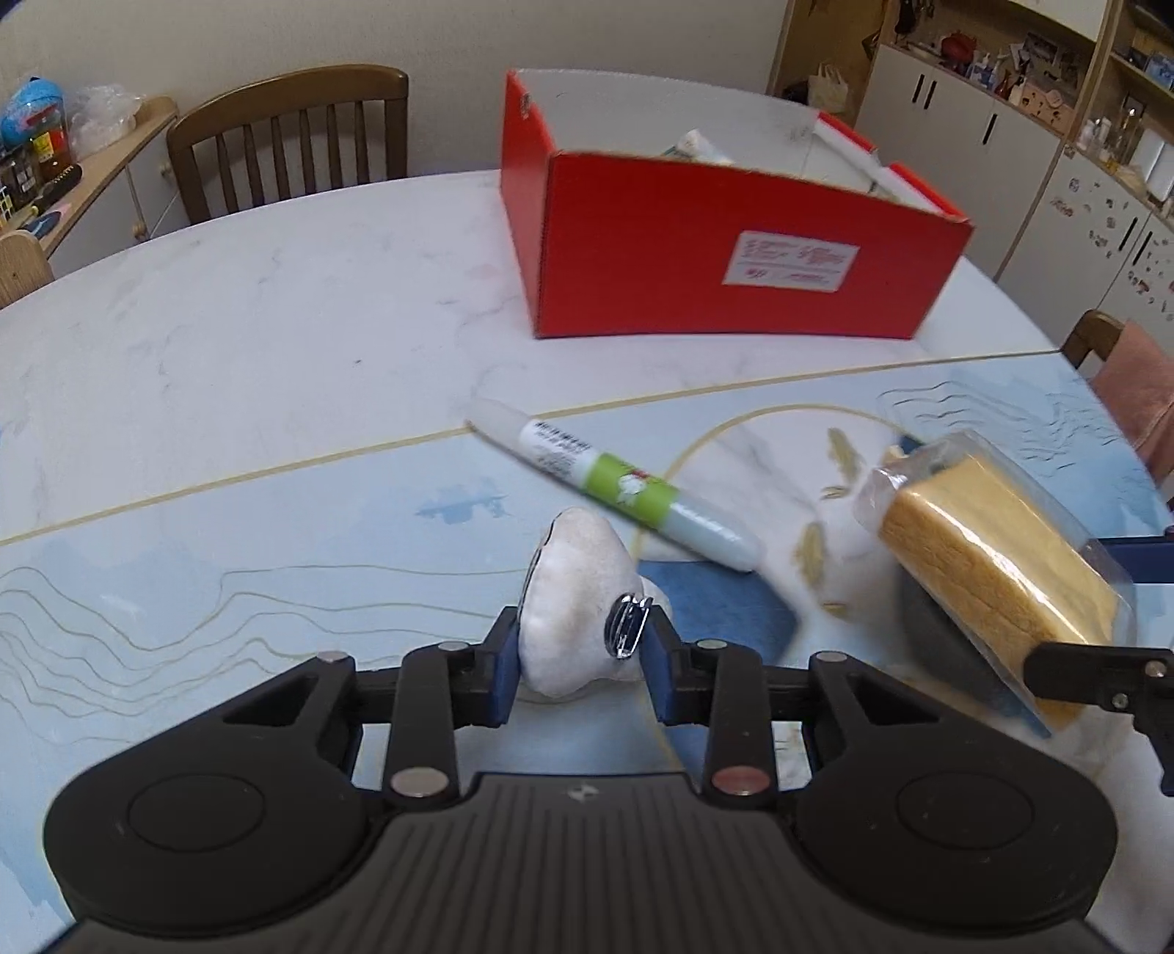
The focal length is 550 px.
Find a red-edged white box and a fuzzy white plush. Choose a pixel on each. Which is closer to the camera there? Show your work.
Red-edged white box: pixel (805, 236), depth ≈ 26.0 cm
Fuzzy white plush: pixel (585, 568), depth ≈ 14.2 cm
Compare the depths: 14.2 < 26.0
Answer: fuzzy white plush
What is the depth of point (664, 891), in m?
0.04
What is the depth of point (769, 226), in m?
0.25
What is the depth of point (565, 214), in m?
0.23
